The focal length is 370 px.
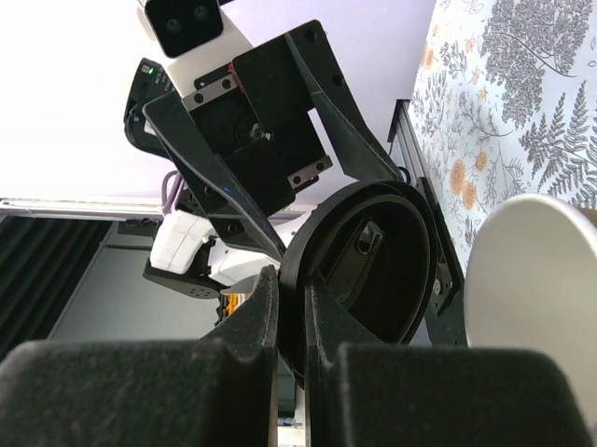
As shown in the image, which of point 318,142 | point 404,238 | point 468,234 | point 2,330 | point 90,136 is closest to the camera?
point 404,238

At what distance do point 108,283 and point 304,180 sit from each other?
3.171 metres

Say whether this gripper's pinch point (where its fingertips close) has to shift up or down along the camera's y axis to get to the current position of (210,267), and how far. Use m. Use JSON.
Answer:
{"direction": "down", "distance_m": 0.042}

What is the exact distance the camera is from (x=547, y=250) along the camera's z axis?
0.506 feet

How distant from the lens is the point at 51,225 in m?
2.815

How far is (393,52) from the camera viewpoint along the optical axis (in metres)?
0.610

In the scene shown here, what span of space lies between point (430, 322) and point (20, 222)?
2.992 meters

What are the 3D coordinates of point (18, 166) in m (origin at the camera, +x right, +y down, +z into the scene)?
(-0.619, -0.136, 0.798)

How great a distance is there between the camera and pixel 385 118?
0.706 metres

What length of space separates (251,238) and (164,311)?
2821 mm

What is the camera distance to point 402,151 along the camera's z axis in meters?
0.656

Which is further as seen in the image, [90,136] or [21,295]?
[21,295]

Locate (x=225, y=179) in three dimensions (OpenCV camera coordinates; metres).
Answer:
(-0.040, -0.026, 0.200)

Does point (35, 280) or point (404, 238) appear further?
point (35, 280)

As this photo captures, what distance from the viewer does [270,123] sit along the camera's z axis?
0.783ft

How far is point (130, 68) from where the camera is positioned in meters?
0.619

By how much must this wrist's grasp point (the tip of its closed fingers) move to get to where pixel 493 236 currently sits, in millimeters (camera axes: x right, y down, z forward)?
(87, -15, 10)

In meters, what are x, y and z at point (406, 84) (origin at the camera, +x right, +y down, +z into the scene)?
(0.191, -0.256, 0.650)

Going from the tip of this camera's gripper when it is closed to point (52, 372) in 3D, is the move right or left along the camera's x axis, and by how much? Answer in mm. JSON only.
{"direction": "left", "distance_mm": 20}

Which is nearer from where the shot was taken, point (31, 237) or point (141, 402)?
point (141, 402)

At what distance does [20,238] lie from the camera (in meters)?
2.524

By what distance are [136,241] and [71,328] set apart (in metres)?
0.881

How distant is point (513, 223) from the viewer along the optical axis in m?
0.148

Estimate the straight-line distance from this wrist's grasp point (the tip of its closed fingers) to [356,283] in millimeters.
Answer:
27

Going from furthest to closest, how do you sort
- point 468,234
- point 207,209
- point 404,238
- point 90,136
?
1. point 90,136
2. point 468,234
3. point 207,209
4. point 404,238

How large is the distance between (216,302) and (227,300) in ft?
0.711

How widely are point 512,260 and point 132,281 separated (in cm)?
320.3
